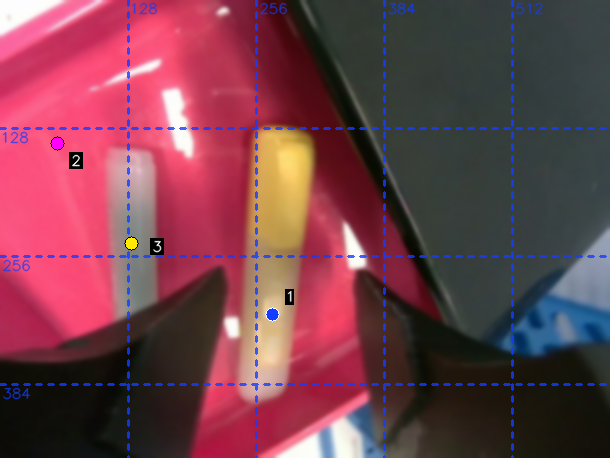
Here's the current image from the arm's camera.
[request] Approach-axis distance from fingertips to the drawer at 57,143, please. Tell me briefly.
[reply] 2.4 cm in the pointing direction.
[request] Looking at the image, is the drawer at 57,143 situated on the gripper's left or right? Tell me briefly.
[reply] left
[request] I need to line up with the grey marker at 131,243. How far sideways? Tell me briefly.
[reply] Something like 5.7 cm to the left.
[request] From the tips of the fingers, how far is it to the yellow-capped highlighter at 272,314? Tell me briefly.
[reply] roughly 1.7 cm
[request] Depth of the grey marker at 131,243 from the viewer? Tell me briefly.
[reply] 13.6 cm from the camera.
